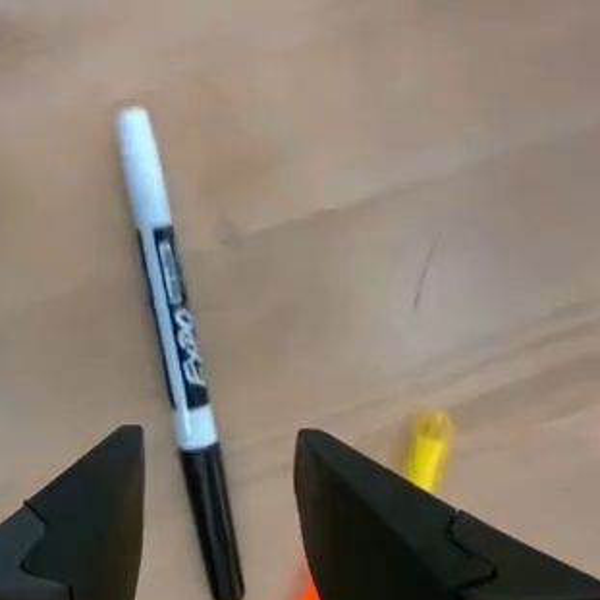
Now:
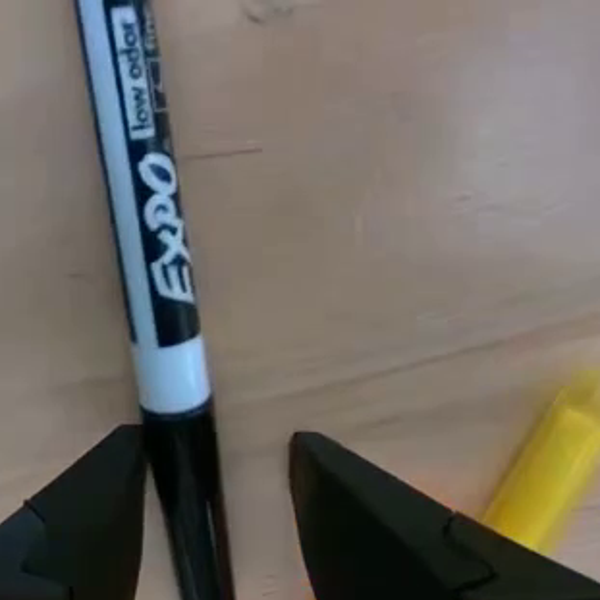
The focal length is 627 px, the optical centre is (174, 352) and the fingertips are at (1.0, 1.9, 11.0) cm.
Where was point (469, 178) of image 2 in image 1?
[343, 314]
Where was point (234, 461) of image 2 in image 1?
[235, 486]
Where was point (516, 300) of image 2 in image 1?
[378, 376]
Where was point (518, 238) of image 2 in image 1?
[373, 343]
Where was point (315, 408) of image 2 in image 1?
[281, 446]
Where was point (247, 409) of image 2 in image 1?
[240, 452]
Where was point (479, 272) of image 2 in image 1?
[356, 363]
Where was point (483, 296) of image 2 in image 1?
[360, 375]
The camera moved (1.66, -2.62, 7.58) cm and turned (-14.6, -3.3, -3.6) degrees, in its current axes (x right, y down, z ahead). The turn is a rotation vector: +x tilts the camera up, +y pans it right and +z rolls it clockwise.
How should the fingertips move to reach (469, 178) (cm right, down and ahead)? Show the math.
In image 1: (343, 314)
Lens distortion: small
Without the rotation = (343, 314) rotated by (14.6, 3.3, 3.6) degrees = (399, 158)
Parallax in x = 399 - 469 = -70 px
Pixels from centre = 399 - 174 = 225 px
Depth = (focal length * move right - pixels from centre * move ahead) / parallax = (627 * 1.66 - 225 * 7.58) / (-70) = (1040.82 - 1705.5) / (-70) = -664.68 / (-70) = 9.5 cm
Right of the camera = (x - centre x) * depth / focal length = (469 - 174) * 9.5 / 627 = 4.5 cm
Down from the camera = (y - centre y) * depth / focal length = (178 - 352) * 9.5 / 627 = -2.6 cm
From the fingertips = (right, down, depth) - fingertips = (4.5, -2.6, 9.5) - (1.0, 1.9, 11.0) = (3.5, -4.5, -1.5) cm
Between the fingers? no
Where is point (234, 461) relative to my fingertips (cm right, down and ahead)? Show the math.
In image 1: (235, 486)
Lens distortion: small
Without the rotation = (235, 486) rotated by (14.6, 3.3, 3.6) degrees = (267, 329)
Parallax in y = 329 - 461 = -132 px
Pixels from centre = 329 - 352 = -23 px
Depth = (focal length * move down - pixels from centre * move ahead) / parallax = (627 * (-2.62) - (-23) * 7.58) / (-132) = (-1642.74 - (-174.34)) / (-132) = -1468.4 / (-132) = 11.1 cm
Right of the camera = (x - centre x) * depth / focal length = (234 - 174) * 11.1 / 627 = 1.1 cm
Down from the camera = (y - centre y) * depth / focal length = (461 - 352) * 11.1 / 627 = 1.9 cm
From the fingertips = (right, down, depth) - fingertips = (1.1, 1.9, 11.1) - (1.0, 1.9, 11.0) = (0.1, 0.0, 0.1) cm
Between the fingers? yes
